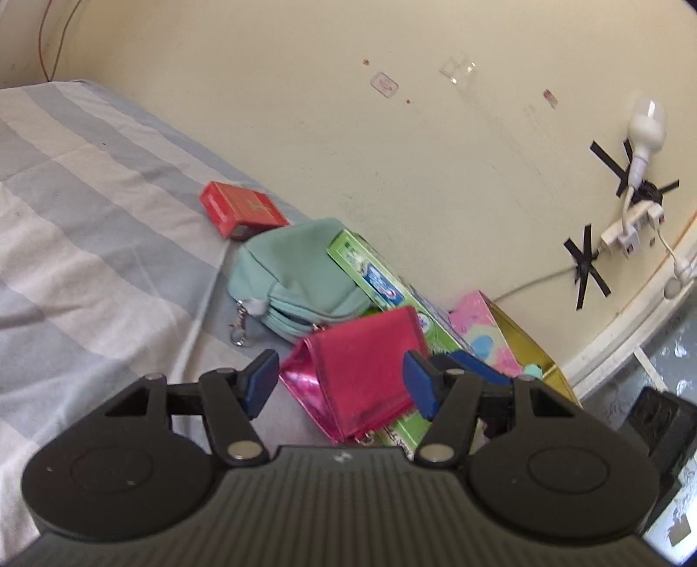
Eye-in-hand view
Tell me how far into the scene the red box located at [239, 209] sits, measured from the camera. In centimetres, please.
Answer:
around 27.9 cm
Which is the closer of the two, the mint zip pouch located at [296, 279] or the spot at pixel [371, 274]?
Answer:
the mint zip pouch located at [296, 279]
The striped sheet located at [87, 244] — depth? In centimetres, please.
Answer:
around 16.9 cm
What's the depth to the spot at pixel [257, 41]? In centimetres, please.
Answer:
around 33.6 cm
